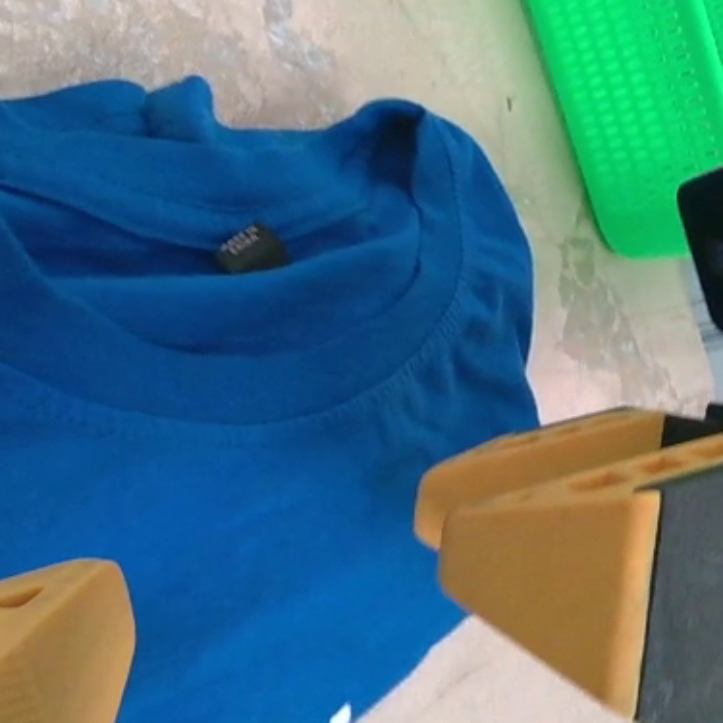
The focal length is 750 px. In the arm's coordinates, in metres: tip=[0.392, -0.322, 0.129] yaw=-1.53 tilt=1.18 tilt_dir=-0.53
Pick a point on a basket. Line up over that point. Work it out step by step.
Basket: pixel (642, 27)
Going straight down, the gripper lands at: (4, 611)
Error right in the image: about 0.220 m
Error up in the image: about 0.293 m
Image right, in the arm's axes = (cos(yaw), sin(yaw)) = (cos(-1.53), sin(-1.53)) = (0.041, -0.999)
Image up, in the arm's axes = (-sin(yaw), cos(yaw)) = (0.999, 0.041)
Move = error right * image right + error up * image up = 0.220 * (0.041, -0.999) + 0.293 * (0.999, 0.041) = (0.302, -0.208) m
Target = tip + move = (0.392, -0.322) + (0.302, -0.208) = (0.694, -0.530) m
Length of the move = sqrt(0.302^2 + (-0.208)^2) = 0.367 m
Lined up before the move (within 0.02 m)? 0.367 >= 0.02, so no
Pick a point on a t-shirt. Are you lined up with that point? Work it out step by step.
T-shirt: pixel (105, 376)
Going straight down, the gripper lands at: (4, 611)
Error right in the image: about -0.010 m (measured parallel to the ground, though from here the point appears right of the landing spot)
Error up in the image: about 0.039 m
Image right, in the arm's axes = (cos(yaw), sin(yaw)) = (cos(-1.53), sin(-1.53)) = (0.041, -0.999)
Image up, in the arm's axes = (-sin(yaw), cos(yaw)) = (0.999, 0.041)
Move = error right * image right + error up * image up = -0.010 * (0.041, -0.999) + 0.039 * (0.999, 0.041) = (0.039, 0.012) m
Target = tip + move = (0.392, -0.322) + (0.039, 0.012) = (0.431, -0.310) m
Length of the move = sqrt(0.039^2 + 0.012^2) = 0.041 m
Lined up (within 0.02 m)? 0.041 >= 0.02, so no
